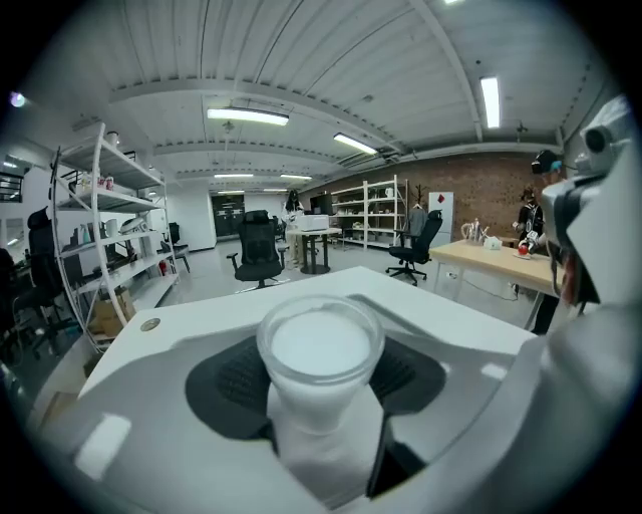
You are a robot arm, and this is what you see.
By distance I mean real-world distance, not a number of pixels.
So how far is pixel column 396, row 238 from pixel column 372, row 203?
roughly 107 centimeters
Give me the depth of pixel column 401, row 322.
Pixel column 401, row 322 sits about 18 centimeters away.
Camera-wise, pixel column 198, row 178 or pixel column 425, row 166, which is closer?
The closer one is pixel column 425, row 166.
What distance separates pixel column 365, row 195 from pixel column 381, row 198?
Looks like 40 centimeters.
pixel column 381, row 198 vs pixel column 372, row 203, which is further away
I'd go with pixel column 372, row 203.
